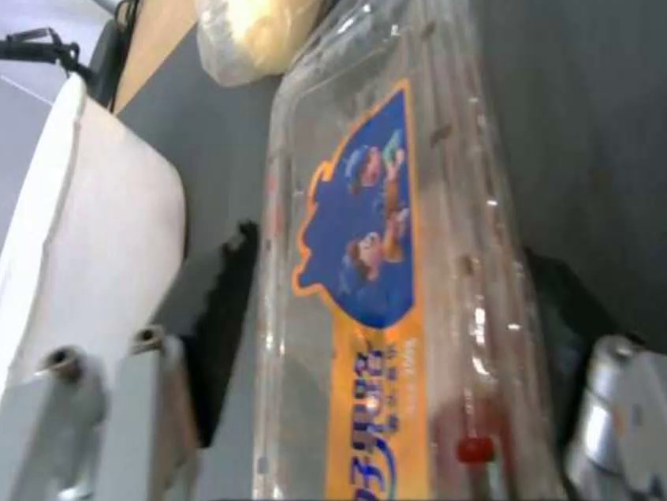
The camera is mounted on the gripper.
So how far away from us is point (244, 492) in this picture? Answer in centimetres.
19.6 centimetres
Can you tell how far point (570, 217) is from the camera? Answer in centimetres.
12.2 centimetres
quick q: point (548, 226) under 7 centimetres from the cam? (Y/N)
N
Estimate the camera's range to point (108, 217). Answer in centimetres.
25.3 centimetres
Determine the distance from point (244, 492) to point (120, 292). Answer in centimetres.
13.3 centimetres
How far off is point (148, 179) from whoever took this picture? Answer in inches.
11.5 inches
